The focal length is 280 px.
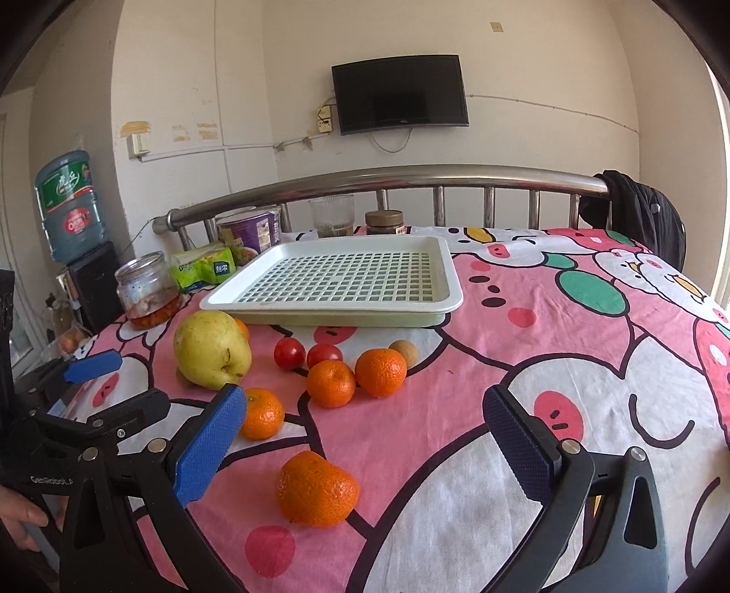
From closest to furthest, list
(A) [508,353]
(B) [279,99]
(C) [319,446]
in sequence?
(C) [319,446]
(A) [508,353]
(B) [279,99]

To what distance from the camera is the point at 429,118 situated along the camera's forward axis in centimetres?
129.7

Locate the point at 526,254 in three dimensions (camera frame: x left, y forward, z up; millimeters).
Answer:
(-298, 441, 92)

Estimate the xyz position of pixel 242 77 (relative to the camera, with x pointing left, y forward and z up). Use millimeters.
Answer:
(699, 1122, 1326)

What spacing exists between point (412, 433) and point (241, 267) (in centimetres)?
45.2

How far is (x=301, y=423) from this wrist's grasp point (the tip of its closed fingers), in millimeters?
95

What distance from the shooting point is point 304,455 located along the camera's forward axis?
0.429ft

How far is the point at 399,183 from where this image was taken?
0.637 meters

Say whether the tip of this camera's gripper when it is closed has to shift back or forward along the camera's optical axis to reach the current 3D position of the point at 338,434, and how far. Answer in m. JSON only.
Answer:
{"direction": "forward", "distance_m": 0.054}

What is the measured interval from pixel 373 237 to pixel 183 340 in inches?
14.08

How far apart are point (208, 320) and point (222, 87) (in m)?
1.521

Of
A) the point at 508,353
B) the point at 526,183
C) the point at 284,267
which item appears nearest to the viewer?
the point at 508,353

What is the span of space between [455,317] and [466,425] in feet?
0.469

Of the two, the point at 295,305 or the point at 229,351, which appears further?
the point at 295,305

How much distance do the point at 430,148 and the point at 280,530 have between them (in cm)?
174.9

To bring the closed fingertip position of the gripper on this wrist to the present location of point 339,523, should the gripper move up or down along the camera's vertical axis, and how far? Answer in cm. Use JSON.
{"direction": "down", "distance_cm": 8.7}

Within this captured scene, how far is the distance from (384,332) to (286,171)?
68.73 inches

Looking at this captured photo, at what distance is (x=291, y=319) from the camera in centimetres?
30.7

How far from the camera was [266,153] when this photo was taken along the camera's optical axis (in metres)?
1.529

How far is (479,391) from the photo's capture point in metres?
0.201

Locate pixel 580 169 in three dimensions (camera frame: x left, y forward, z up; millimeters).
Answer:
(-1410, 1245, 880)

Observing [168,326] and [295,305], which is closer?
[295,305]

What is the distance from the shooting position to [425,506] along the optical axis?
0.128 meters

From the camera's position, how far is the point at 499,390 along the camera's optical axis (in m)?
0.098

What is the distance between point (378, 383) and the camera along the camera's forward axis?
7.77 inches

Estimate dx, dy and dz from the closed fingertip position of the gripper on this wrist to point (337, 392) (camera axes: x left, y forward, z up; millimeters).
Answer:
(19, 65, -26)
